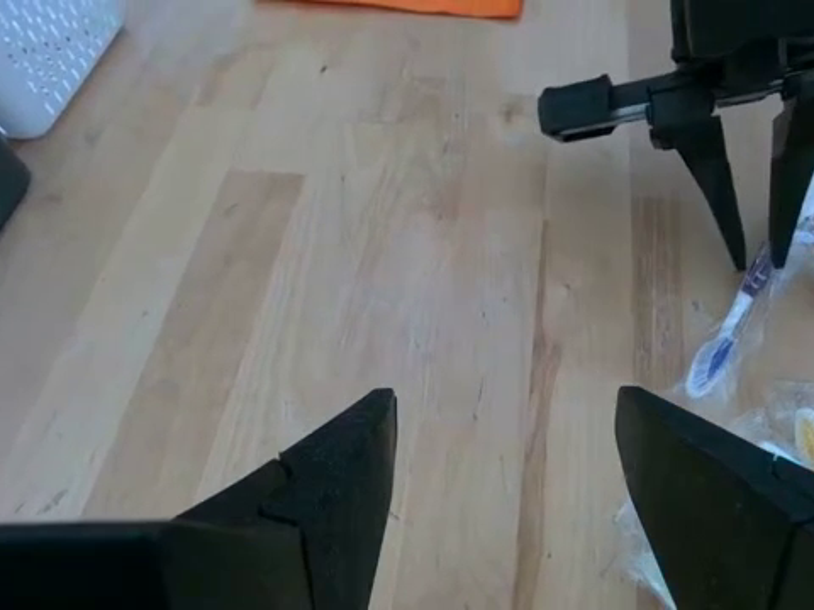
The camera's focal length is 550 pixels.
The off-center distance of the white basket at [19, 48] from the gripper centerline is 10 inches to the left.
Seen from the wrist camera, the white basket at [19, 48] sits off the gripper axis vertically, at 4 inches up.
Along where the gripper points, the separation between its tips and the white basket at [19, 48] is 10 inches.
